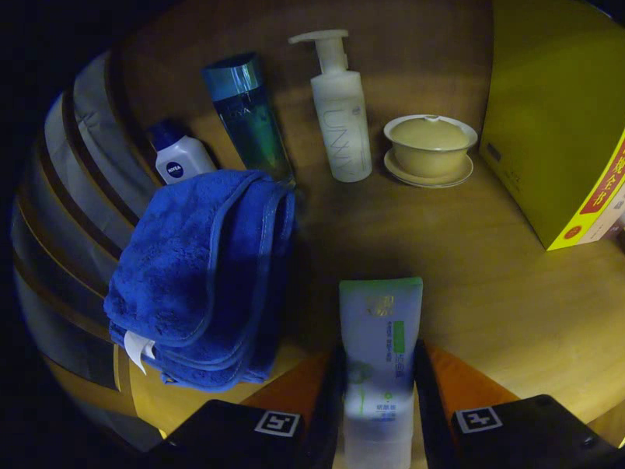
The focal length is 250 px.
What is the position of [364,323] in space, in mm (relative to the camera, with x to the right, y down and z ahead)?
(24, 51, 117)

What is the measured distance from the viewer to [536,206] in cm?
17.1

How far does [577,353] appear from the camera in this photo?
8.9cm

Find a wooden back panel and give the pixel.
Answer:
(404, 30)

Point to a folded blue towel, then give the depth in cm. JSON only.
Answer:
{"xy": [202, 279], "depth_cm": 14.0}

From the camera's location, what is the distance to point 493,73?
0.174 m

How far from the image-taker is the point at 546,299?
13.2cm

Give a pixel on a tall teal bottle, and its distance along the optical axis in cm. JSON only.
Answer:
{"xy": [249, 116], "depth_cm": 22.6}

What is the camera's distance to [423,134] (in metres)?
0.211

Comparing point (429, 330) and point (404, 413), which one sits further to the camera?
point (429, 330)

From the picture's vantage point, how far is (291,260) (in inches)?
9.31

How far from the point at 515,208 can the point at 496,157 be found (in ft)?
0.266

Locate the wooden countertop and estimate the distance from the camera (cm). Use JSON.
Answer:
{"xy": [497, 271], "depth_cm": 16.5}

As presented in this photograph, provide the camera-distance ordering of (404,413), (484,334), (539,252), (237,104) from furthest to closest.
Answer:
1. (237,104)
2. (539,252)
3. (484,334)
4. (404,413)

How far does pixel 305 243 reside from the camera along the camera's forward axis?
24.7 cm

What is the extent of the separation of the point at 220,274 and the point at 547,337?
237mm

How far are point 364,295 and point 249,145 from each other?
22.2 centimetres

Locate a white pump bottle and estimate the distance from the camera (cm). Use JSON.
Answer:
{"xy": [340, 112], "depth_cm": 21.4}

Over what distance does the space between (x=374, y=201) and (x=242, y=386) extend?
238mm

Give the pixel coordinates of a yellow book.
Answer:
(575,116)

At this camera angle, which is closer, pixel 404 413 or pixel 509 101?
pixel 404 413

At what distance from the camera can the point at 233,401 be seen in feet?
0.513

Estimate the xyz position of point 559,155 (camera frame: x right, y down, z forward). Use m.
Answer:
(0.190, -0.083, 0.123)
